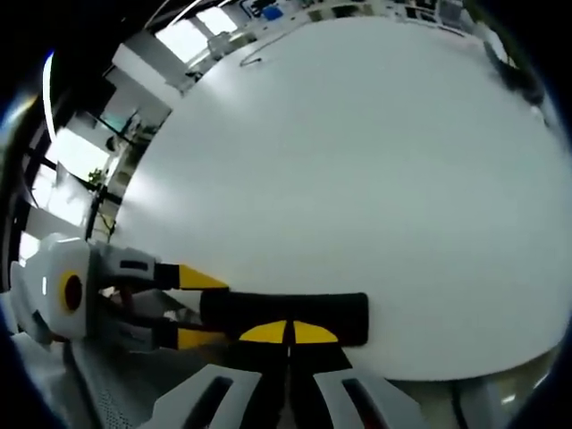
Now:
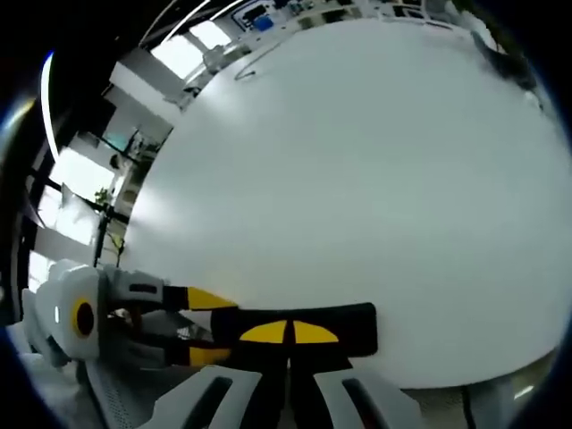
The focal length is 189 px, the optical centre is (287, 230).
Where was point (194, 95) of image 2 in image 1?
[195, 79]
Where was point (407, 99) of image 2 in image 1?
[412, 100]
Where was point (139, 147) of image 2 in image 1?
[136, 129]
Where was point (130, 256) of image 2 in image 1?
[122, 236]
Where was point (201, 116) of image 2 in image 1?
[202, 101]
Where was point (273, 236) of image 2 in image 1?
[269, 221]
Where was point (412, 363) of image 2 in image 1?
[402, 356]
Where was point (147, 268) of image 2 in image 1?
[138, 250]
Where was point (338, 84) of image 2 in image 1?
[344, 79]
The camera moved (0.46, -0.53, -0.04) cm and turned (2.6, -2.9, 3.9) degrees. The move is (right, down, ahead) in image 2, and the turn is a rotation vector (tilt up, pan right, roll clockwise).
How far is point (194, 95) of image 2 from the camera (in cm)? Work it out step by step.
Match in image 1: (195, 79)
Lens distortion: too large to triangulate
Estimated depth: about 231.4 cm
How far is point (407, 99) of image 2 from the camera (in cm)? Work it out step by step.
Match in image 1: (412, 100)
Lens distortion: too large to triangulate
Estimated depth: about 15.1 cm
